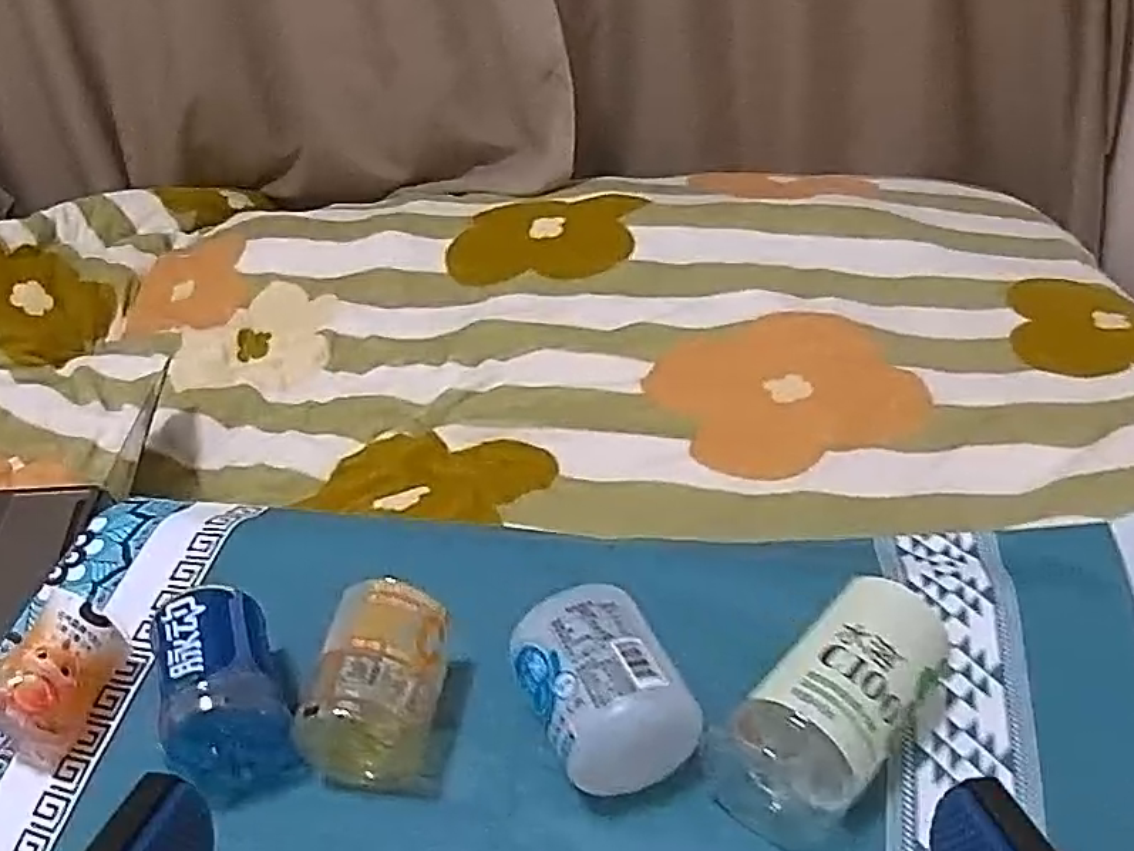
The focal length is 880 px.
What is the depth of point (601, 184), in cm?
128.1
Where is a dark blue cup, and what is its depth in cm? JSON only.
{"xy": [221, 693], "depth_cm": 36.4}
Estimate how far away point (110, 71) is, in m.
1.303
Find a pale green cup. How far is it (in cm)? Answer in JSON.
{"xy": [830, 716], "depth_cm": 31.7}
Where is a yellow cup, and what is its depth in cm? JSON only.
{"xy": [379, 689], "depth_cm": 36.3}
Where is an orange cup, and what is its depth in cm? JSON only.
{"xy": [56, 678], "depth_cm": 39.8}
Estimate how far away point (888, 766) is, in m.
0.360
